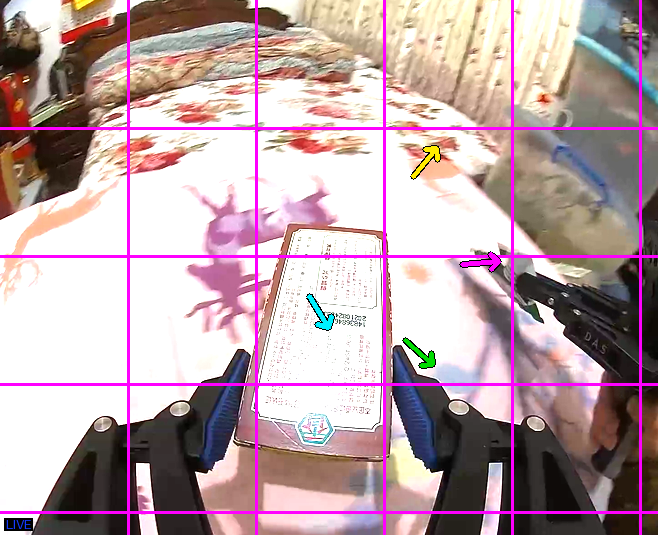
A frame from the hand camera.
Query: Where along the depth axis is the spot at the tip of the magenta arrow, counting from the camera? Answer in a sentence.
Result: The camera is 204 mm from the spot at the tip of the magenta arrow.
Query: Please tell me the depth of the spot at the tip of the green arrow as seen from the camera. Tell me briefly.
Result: Maybe 200 mm.
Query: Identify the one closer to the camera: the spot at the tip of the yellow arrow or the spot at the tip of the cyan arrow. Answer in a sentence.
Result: That's the spot at the tip of the cyan arrow.
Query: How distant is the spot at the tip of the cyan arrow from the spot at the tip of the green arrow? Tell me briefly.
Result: Approximately 126 mm.
